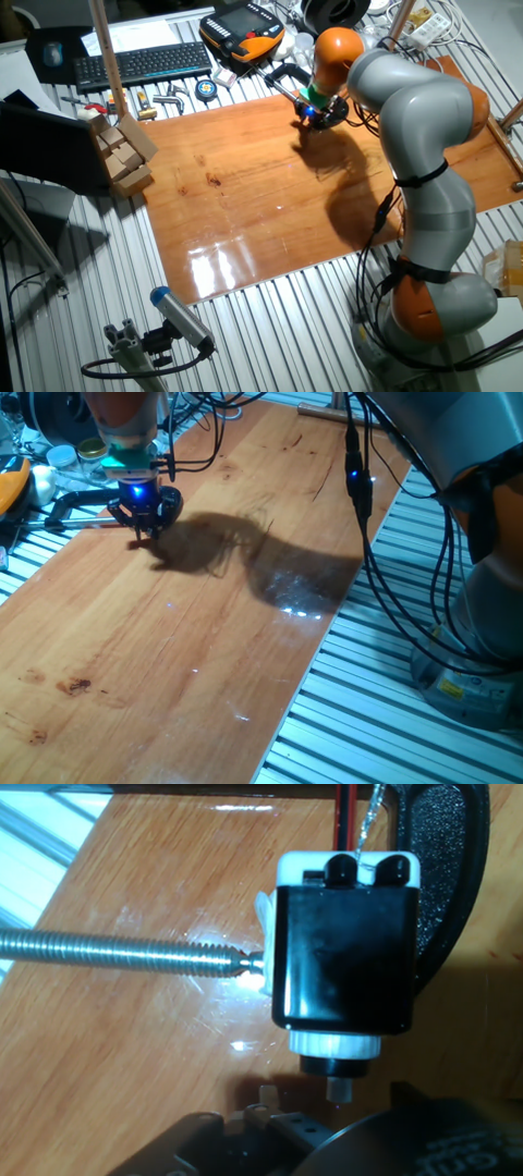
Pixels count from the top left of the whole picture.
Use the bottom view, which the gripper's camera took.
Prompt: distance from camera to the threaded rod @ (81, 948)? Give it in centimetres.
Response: roughly 22.0 centimetres

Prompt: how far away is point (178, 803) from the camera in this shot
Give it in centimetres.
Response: roughly 24.2 centimetres

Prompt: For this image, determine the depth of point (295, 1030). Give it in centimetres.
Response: roughly 16.1 centimetres

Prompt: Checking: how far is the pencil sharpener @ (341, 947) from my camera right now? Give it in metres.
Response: roughly 0.152 metres

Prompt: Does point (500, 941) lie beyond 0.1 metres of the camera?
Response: yes

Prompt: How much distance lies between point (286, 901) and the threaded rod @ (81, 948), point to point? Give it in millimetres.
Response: roughly 111 millimetres

